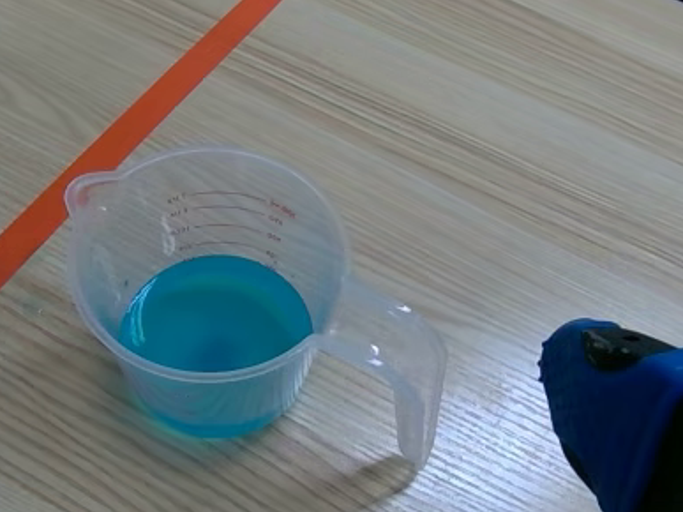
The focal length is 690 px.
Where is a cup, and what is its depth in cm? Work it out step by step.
Position in the image: (177, 207)
Opposite edges: (232, 434), (272, 162)
Apparent span = √((272 - 232)² + (434 - 162)²) = 275 px
True span ≈ 10.4 cm
Depth = focal length × true span / apparent span = 690 × 10.4 / 275 = 26.1 cm
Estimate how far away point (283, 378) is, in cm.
23.2
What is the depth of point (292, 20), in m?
0.417
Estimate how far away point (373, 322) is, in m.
0.318
